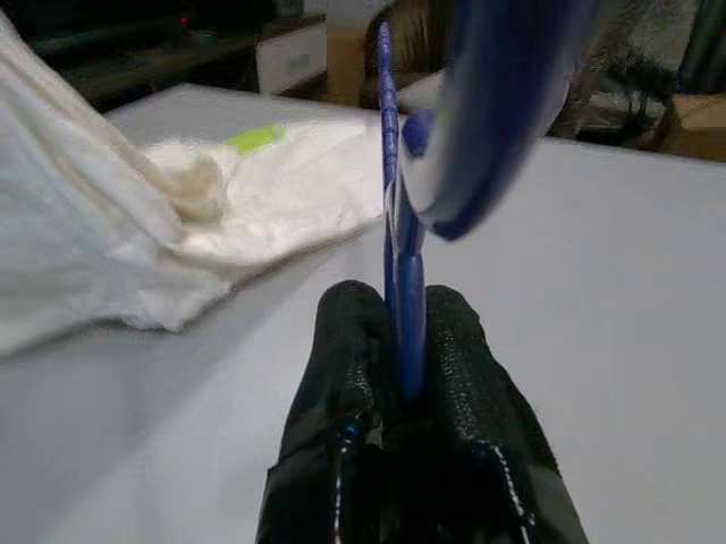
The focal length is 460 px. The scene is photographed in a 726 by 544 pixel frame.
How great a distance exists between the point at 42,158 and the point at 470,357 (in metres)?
0.270

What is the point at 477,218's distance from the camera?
0.063 meters

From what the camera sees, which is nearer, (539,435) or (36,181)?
(539,435)

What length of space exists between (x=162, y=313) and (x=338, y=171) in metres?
0.239

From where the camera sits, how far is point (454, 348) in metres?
0.069

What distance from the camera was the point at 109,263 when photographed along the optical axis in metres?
0.288

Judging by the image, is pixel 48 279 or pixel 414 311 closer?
pixel 414 311

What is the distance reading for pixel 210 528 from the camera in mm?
216

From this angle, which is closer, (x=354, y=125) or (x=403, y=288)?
(x=403, y=288)

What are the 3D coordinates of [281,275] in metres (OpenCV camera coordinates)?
(-0.061, 0.005, 0.357)

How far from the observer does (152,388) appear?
0.275 m

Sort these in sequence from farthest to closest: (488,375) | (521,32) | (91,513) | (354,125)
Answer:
1. (354,125)
2. (91,513)
3. (488,375)
4. (521,32)

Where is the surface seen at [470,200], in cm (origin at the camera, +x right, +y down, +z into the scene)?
(1.4, -0.9, 5.9)

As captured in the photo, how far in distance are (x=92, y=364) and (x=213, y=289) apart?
88 millimetres

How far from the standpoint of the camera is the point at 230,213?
38.3 cm

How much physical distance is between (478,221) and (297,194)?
37.4 centimetres

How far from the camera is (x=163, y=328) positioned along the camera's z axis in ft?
1.025

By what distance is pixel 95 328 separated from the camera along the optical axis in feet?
1.048

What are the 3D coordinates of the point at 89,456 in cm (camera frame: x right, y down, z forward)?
(-14.4, 9.9, 24.4)

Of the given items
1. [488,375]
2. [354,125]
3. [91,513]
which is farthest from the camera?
[354,125]

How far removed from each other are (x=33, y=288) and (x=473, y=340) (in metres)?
0.310

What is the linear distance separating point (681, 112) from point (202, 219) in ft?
4.250

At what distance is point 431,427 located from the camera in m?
0.063
